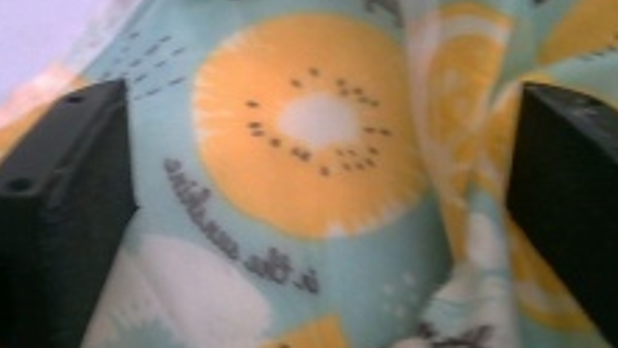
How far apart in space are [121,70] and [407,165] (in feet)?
0.177

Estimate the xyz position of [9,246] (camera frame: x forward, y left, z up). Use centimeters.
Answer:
(6.5, 3.3, -0.8)

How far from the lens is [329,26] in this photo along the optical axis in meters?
0.108

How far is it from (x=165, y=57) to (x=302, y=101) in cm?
3.0

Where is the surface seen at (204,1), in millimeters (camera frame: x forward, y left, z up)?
(104, 19, 31)

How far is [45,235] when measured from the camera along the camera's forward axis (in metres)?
0.064

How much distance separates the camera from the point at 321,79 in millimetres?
102

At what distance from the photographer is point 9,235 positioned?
64 millimetres

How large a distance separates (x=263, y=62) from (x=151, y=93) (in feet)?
0.078

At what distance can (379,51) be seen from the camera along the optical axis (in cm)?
10.8

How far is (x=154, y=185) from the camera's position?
0.091 meters

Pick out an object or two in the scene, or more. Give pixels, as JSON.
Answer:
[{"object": "cloth", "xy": [313, 143]}]

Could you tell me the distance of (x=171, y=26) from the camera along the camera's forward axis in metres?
0.103

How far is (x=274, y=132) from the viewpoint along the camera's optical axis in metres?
0.098
